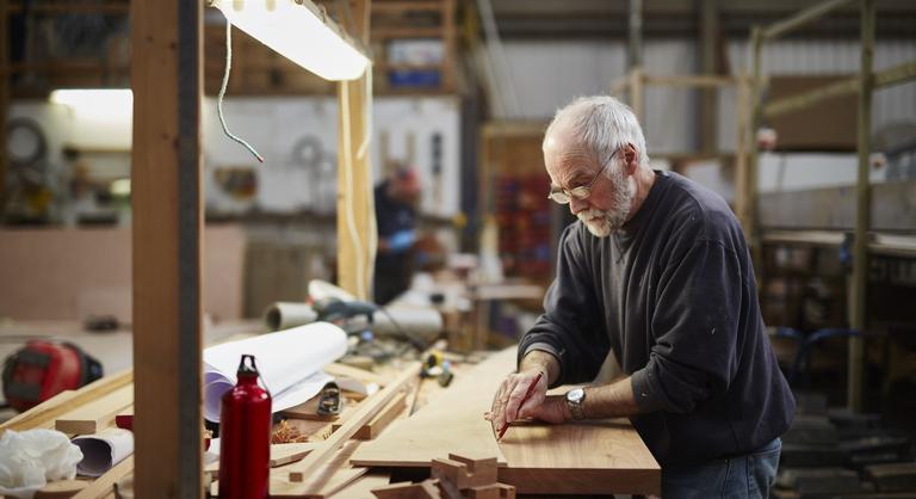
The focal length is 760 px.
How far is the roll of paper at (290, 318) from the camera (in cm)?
321.7
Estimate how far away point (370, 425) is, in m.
2.252
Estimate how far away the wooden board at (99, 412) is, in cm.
217.6
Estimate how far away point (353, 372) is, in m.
2.783
